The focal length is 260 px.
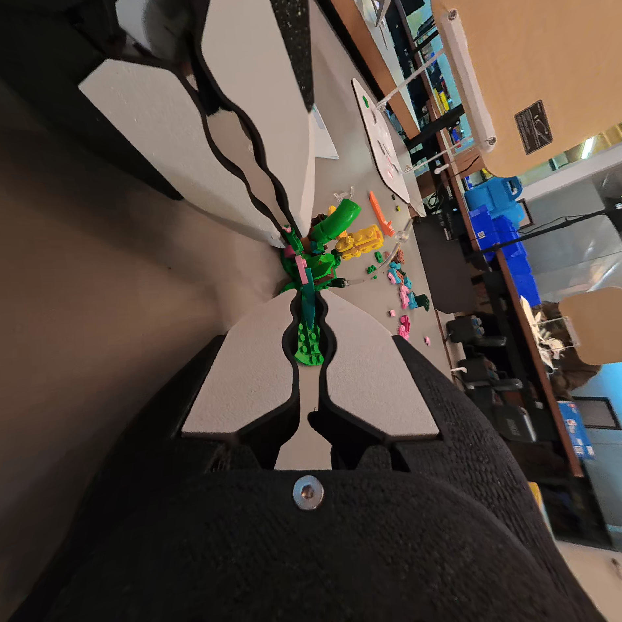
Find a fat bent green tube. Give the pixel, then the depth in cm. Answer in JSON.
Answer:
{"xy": [339, 218], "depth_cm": 18.6}

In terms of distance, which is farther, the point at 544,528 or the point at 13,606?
the point at 13,606

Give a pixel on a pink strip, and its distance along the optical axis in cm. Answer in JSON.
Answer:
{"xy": [301, 267], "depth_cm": 14.1}

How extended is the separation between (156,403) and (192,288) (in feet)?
0.249

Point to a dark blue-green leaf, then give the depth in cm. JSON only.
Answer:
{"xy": [307, 308], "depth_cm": 13.7}

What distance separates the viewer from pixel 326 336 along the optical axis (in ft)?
0.320

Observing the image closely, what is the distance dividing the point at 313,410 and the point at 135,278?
0.427 feet

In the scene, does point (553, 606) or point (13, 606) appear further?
point (13, 606)

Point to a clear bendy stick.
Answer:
[387,264]

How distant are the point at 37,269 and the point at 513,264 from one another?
217.4cm

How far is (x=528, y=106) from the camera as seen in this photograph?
0.432 m

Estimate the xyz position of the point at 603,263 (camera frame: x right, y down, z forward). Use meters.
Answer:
(3.125, -0.507, 2.834)

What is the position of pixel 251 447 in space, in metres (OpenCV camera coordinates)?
(-0.015, 0.034, 0.066)

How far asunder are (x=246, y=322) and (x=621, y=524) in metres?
4.394

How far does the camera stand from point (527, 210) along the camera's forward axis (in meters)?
2.279

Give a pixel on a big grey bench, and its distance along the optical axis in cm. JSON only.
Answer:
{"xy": [353, 185], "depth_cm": 35.5}

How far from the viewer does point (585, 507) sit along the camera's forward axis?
8.982 feet

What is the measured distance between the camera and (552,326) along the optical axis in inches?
56.29

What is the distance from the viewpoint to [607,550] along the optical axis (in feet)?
8.255

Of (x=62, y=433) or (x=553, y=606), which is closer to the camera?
(x=553, y=606)

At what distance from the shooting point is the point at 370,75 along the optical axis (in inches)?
23.44

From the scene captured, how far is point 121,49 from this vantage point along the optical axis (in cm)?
8.3
